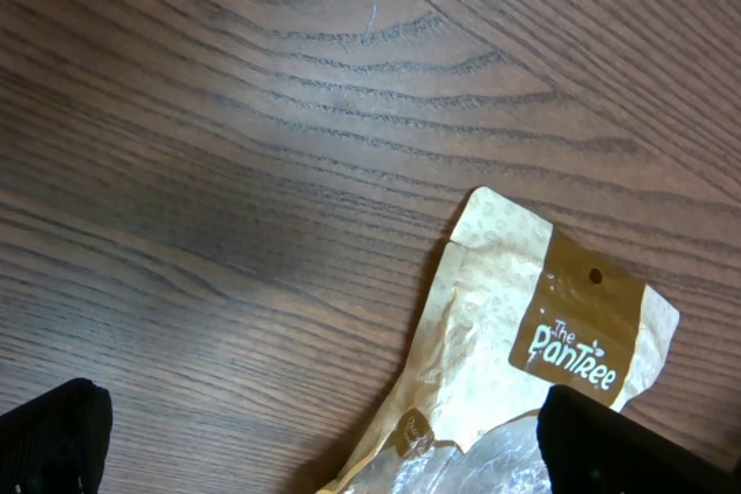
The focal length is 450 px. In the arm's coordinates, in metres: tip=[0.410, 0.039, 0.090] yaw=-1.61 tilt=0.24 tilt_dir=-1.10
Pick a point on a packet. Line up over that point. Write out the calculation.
Packet: at (541, 320)
Spot straight below the gripper: (267, 251)
Offset right in the image ≈ 0.116 m
Offset up in the image ≈ -0.029 m
Image right, in the arm's axes = (cos(yaw), sin(yaw)) = (cos(-1.61), sin(-1.61)) = (-0.039, -0.999)
Image up, in the arm's axes = (-sin(yaw), cos(yaw)) = (0.999, -0.039)
Move = offset right × image right + offset up × image up = 0.116 × (-0.039, -0.999) + (-0.029) × (0.999, -0.039) = (-0.033, -0.115) m
Target = tip + move = (0.410, 0.039) + (-0.033, -0.115) = (0.377, -0.076) m
Length of the move = √((-0.033)² + (-0.115)²) = 0.120 m
Lined up to begin with (within 0.02 m)? 0.120 ≥ 0.02, so no
